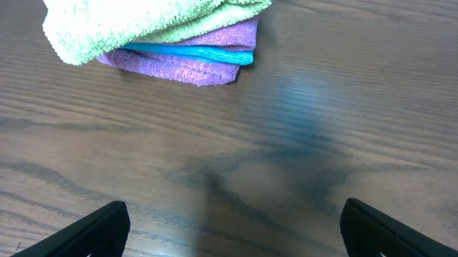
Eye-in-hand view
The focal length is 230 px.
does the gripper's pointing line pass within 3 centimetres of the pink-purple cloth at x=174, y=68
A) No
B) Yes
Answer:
A) No
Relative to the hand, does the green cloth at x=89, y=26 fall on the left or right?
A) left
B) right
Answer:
A) left
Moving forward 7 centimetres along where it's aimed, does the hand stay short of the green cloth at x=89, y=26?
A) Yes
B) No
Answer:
A) Yes
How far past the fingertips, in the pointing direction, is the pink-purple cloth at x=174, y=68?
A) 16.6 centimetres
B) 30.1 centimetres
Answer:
A) 16.6 centimetres
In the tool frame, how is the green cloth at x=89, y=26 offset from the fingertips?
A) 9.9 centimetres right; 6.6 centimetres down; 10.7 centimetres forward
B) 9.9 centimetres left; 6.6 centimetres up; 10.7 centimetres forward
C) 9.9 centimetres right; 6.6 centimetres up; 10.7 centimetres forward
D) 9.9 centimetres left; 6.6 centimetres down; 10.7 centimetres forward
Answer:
B) 9.9 centimetres left; 6.6 centimetres up; 10.7 centimetres forward
